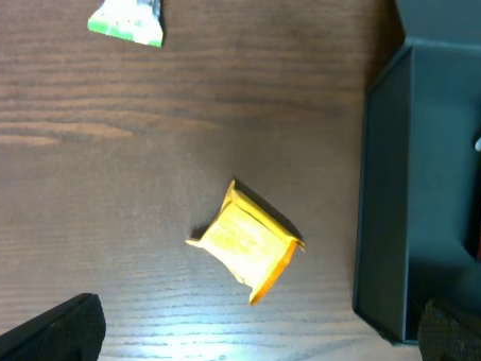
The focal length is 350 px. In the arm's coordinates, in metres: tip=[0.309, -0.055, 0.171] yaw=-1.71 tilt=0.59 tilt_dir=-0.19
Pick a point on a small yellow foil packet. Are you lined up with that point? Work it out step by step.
Small yellow foil packet: pixel (246, 239)
Where the gripper would land: (250, 267)
Gap right in the picture ≈ -0.003 m
Gap up in the picture ≈ 0.021 m
Picture right, in the arm's axes = (cos(yaw), sin(yaw)) = (cos(-1.71), sin(-1.71)) = (-0.139, -0.990)
Picture up, in the arm's axes = (-sin(yaw), cos(yaw)) = (0.990, -0.139)
Move = gap right × picture right + gap up × picture up = -0.003 × (-0.139, -0.990) + 0.021 × (0.990, -0.139) = (0.021, 0.000) m
Goal = tip + move = (0.309, -0.055) + (0.021, 0.000) = (0.330, -0.055) m
Length of the move = √(0.021² + 0.000²) = 0.021 m
Lined up (within 0.02 m)? 0.021 ≥ 0.02, so no
